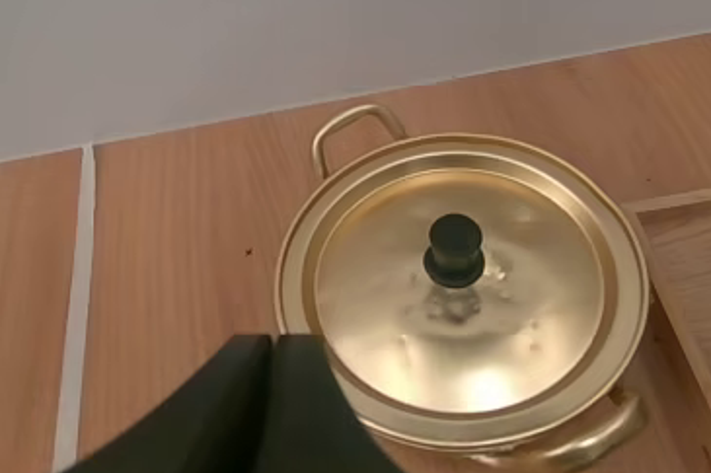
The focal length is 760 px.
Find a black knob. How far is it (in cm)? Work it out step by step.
Position in the image: (452, 257)
Edges: (453, 215), (453, 287)
Size in the image = 287 - 215 = 72 px
Real size: about 3.4 cm
Depth = focal length * real size / size in the image = 760 * 3.4 / 72 = 35.9 cm
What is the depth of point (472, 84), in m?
0.535
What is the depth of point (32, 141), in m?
0.529
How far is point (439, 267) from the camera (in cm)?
34.3
